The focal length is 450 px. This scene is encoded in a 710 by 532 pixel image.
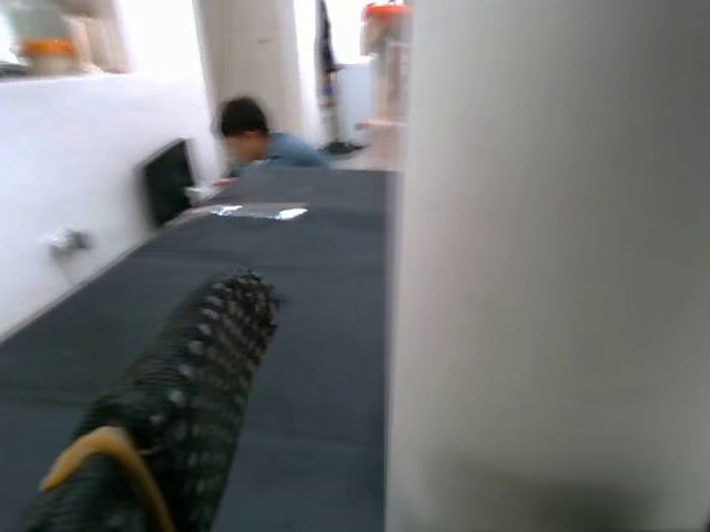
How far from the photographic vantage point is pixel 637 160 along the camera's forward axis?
0.156ft

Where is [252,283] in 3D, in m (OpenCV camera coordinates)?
(-0.021, 0.005, 0.091)

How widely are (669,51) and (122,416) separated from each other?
7.5 cm

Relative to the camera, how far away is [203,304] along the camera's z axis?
0.250 feet

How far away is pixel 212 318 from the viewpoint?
7.4 centimetres

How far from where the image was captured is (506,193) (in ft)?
0.166

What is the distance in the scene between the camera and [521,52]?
46mm

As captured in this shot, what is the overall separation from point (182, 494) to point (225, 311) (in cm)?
2.9

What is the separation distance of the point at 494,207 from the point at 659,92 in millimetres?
19

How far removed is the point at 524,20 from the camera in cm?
4.5

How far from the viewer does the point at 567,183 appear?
4.7 cm

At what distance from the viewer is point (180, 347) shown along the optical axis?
0.066 meters

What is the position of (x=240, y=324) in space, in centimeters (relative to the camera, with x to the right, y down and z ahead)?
(-2.1, 1.2, 8.0)

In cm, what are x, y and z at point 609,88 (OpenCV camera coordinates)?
(2.5, -1.6, 4.4)

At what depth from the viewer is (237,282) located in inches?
3.38

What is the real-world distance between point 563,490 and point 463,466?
1.5cm
